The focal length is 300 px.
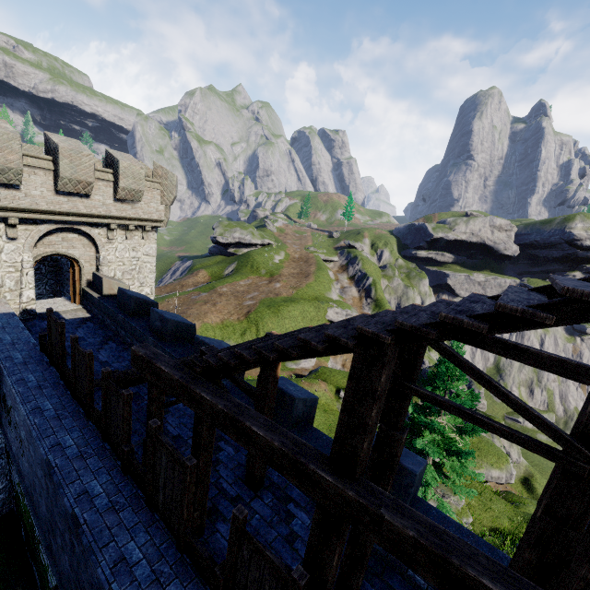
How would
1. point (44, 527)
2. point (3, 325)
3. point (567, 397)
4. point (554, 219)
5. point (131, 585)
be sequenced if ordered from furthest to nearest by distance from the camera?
point (554, 219) → point (567, 397) → point (3, 325) → point (44, 527) → point (131, 585)

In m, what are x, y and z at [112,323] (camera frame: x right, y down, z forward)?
(-8.18, 1.26, 13.26)

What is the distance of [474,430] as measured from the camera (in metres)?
15.3

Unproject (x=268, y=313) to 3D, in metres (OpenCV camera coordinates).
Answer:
(-3.54, 2.55, 39.78)

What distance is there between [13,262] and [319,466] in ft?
51.4

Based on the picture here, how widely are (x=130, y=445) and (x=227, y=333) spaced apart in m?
32.4

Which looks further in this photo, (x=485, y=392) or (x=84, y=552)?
(x=485, y=392)

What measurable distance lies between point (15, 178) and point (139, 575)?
13860mm

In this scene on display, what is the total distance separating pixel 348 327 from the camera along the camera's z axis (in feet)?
11.0

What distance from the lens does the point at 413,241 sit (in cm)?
7269

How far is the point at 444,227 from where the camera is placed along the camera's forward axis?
2746 inches

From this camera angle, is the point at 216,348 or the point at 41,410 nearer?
the point at 216,348

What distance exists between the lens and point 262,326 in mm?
38688

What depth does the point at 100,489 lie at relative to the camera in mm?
5316

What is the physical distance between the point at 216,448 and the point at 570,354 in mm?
84415

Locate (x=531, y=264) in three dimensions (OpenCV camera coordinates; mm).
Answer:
(55859, -7295, 69688)

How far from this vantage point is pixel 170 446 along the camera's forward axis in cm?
450

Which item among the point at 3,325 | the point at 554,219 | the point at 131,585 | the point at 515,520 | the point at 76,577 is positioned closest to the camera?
the point at 131,585

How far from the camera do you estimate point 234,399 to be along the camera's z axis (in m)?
4.17

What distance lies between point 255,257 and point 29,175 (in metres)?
44.0

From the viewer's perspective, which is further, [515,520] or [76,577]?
[515,520]

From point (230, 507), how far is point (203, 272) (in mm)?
53361

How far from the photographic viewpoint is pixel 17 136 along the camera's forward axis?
429 inches
